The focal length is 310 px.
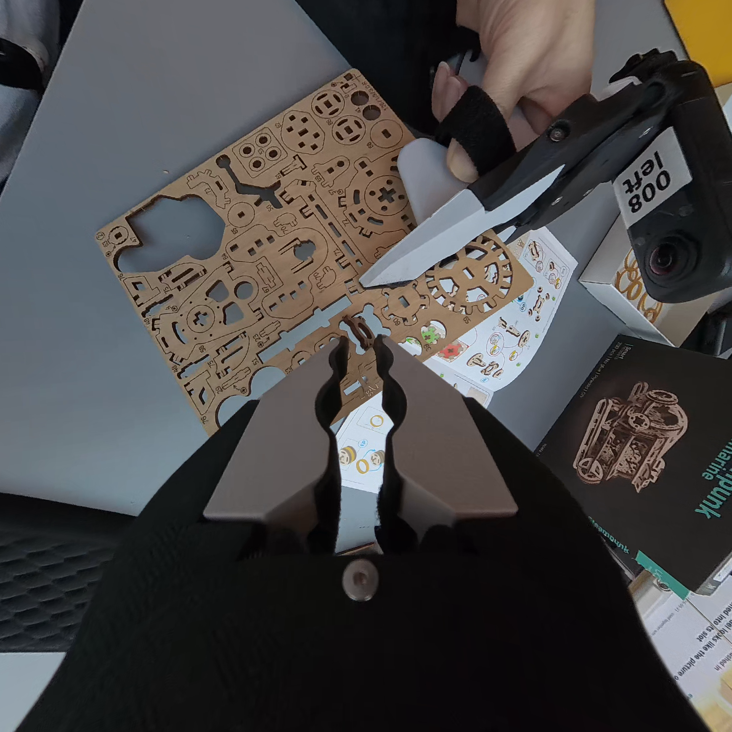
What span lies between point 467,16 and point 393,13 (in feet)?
0.14

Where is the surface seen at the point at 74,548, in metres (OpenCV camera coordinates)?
(-0.207, 0.129, 0.218)

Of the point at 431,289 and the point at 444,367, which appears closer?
the point at 431,289

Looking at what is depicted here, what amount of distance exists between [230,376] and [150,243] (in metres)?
0.11

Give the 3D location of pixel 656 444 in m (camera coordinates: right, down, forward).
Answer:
(0.281, 0.076, 0.297)

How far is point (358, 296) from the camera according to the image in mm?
160

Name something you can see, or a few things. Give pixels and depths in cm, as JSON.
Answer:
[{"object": "black kit box", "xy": [633, 435], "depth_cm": 31.4}, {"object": "sheet", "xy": [495, 356], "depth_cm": 29.2}, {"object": "small dark wooden gear", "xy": [358, 331], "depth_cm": 15.6}]

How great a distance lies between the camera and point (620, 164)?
16.6 cm

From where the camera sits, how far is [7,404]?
191mm

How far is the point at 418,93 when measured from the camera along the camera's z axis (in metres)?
0.19

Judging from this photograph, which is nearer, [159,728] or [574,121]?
[159,728]

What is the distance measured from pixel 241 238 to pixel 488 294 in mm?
136

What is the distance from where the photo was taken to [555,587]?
0.172ft

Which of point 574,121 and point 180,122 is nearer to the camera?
point 574,121

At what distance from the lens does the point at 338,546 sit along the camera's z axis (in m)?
0.34

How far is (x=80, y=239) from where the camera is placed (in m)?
0.18

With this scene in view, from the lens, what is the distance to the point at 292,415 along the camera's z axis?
0.292 ft

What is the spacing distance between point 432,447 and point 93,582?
1.008 feet
